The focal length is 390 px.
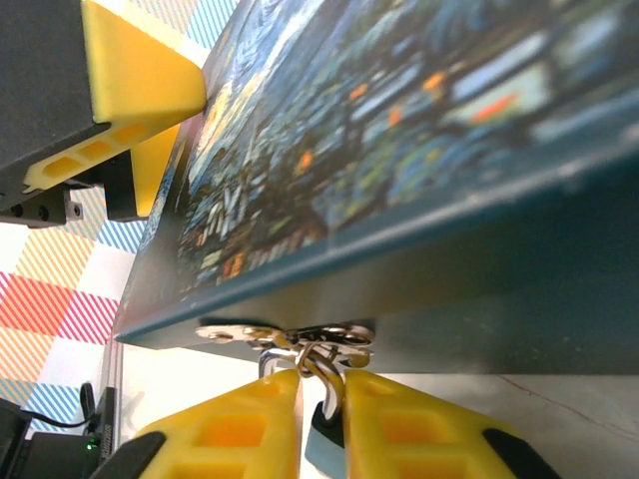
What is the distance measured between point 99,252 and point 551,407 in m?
0.679

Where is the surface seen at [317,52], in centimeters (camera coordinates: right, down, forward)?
(0.0, -3.3, 6.8)

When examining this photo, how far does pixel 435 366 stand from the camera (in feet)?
0.318

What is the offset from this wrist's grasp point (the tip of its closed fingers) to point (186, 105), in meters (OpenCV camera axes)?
(-0.042, -0.078, 0.031)

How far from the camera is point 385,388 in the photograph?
79 millimetres

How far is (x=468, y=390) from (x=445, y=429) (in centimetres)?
3.9

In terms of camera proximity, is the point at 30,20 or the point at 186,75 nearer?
the point at 30,20

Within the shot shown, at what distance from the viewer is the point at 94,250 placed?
0.627m

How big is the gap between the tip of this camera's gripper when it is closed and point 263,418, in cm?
2.6

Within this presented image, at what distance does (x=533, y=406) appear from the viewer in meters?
0.085

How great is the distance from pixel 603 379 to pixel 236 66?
0.385ft

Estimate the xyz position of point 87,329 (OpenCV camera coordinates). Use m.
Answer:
(-0.384, 0.150, 0.657)

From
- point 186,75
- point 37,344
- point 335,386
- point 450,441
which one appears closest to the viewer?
point 450,441

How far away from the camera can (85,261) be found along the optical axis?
24.63 inches

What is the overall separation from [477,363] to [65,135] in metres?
0.118

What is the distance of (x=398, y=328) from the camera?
0.225 feet

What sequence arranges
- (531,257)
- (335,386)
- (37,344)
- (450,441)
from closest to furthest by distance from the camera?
1. (531,257)
2. (450,441)
3. (335,386)
4. (37,344)

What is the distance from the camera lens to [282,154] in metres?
0.065

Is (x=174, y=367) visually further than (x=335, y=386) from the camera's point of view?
Yes

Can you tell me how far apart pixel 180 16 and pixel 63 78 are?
0.582 metres

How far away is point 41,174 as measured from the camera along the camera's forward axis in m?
0.115

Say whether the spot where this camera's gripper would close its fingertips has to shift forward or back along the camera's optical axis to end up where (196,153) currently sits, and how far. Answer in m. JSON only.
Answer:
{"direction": "forward", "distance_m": 0.021}

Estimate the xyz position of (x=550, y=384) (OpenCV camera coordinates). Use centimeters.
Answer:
(5.1, 3.1, 8.4)

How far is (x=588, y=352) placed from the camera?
0.211 ft

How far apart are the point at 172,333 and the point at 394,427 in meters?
0.052

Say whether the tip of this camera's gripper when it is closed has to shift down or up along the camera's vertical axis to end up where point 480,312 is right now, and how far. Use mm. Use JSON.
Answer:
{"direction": "up", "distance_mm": 25}

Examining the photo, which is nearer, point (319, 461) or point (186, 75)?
point (319, 461)
